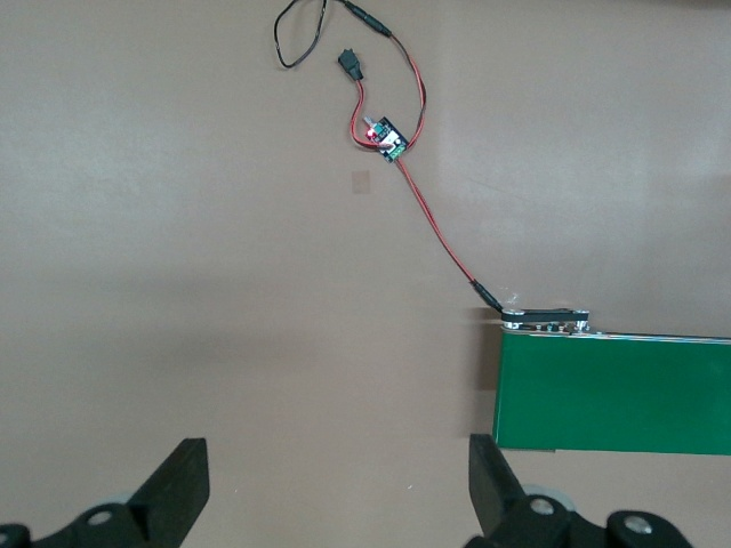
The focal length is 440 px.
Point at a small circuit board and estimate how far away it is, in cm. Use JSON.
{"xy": [382, 131], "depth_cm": 56.3}
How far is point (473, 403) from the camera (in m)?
0.63
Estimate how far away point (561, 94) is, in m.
0.57
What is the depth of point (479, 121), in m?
0.57
